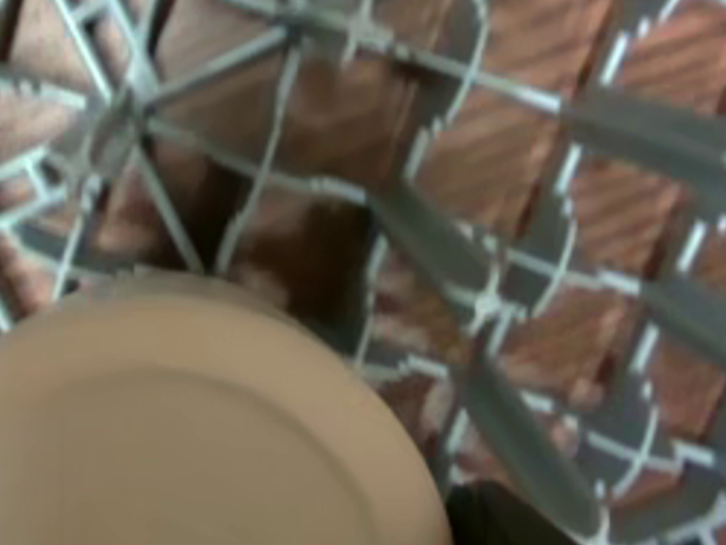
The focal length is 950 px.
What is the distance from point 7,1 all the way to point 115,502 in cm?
17.1

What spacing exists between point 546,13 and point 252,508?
191mm

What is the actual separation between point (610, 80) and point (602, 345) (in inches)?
2.73

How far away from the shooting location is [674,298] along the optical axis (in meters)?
0.26

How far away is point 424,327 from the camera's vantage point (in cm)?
26.1

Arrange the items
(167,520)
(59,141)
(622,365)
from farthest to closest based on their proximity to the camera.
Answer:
1. (622,365)
2. (59,141)
3. (167,520)

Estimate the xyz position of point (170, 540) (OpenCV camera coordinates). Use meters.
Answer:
(-0.017, 0.023, 0.083)

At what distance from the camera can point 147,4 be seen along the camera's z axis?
21.9 centimetres

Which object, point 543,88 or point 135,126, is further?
point 543,88

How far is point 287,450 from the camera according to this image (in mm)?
86

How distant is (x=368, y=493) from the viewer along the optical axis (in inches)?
3.44

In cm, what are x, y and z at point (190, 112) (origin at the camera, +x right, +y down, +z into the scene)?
(-4.3, -4.0, 23.1)

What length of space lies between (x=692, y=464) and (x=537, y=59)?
11.8cm

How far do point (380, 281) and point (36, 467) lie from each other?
0.578ft

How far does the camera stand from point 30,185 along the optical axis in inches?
9.07

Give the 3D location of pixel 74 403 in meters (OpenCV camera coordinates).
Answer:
(-0.026, 0.012, 0.084)

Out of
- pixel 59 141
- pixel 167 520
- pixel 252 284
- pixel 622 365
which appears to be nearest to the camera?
pixel 167 520

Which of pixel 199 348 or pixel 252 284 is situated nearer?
pixel 199 348

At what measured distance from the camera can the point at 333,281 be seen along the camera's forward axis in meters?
0.25

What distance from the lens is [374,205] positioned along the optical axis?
240 millimetres

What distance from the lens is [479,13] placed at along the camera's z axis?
23.7 cm

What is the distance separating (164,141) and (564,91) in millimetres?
101

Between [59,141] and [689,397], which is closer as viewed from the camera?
[59,141]
